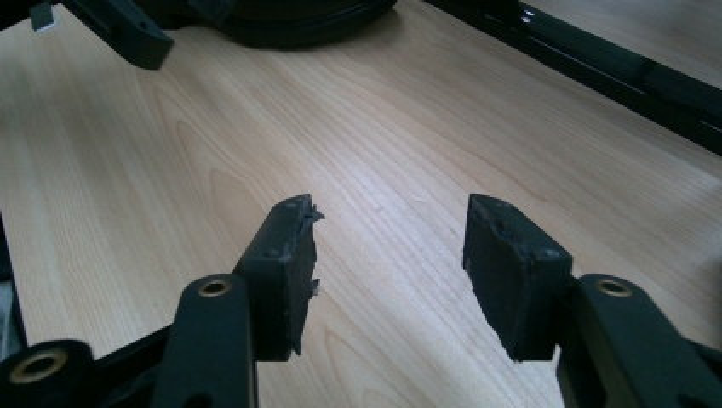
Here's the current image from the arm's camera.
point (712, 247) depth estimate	7 inches
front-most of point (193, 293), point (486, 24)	point (193, 293)
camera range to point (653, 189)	7 inches
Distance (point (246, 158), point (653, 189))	9 inches
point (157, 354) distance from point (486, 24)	11 inches
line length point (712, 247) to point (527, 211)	3 inches
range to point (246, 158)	9 inches
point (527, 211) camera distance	8 inches
